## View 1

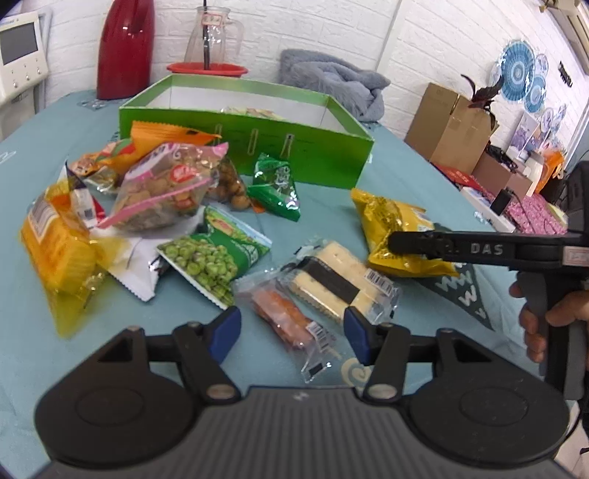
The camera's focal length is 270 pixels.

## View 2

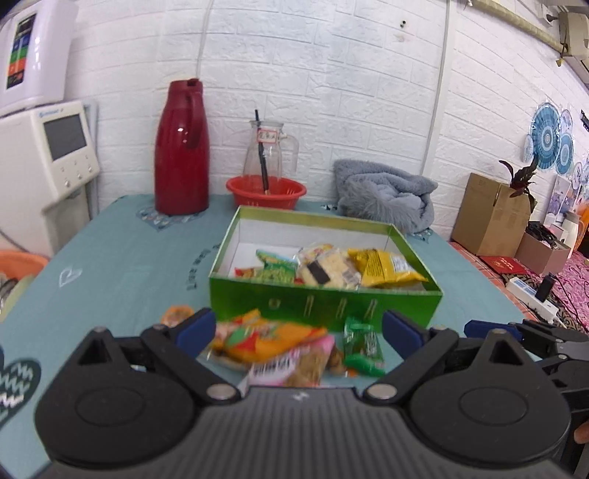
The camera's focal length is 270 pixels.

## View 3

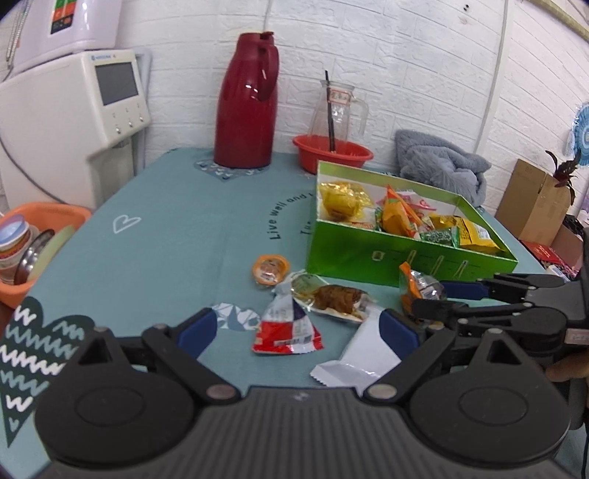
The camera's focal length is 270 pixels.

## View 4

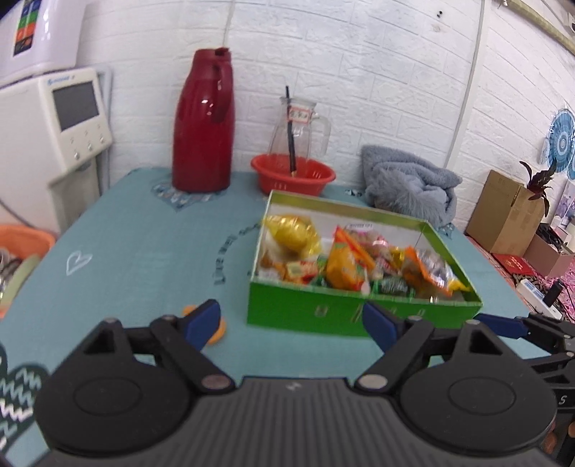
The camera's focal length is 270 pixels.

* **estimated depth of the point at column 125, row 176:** 54.1 cm.
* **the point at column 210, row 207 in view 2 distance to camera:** 62.8 cm.
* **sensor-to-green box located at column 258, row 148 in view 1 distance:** 27.0 cm.
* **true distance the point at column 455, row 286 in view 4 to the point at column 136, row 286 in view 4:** 40.1 cm.
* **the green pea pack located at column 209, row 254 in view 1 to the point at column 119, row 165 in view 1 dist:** 10.2 cm.
